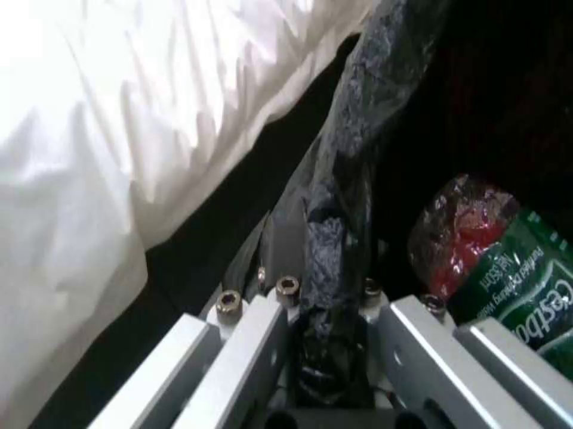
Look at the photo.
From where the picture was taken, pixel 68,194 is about 25.0 cm away.
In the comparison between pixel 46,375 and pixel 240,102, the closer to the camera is pixel 46,375.
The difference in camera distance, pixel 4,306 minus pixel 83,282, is -4.2 cm.
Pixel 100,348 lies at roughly 32.9 cm from the camera.
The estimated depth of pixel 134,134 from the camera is 30.0 cm.
